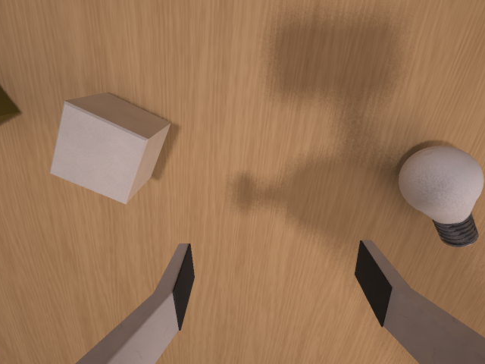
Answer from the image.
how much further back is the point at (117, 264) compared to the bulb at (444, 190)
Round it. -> 10 cm
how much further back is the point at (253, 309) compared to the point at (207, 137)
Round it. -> 7 cm
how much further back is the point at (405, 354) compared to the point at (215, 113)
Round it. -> 10 cm
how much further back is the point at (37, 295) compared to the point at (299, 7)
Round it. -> 12 cm
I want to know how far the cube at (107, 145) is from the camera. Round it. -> 17 cm
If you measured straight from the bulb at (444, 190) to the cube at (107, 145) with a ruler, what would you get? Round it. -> 22 cm
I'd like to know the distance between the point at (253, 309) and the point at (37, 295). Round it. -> 23 cm
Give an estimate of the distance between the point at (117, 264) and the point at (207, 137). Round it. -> 16 cm
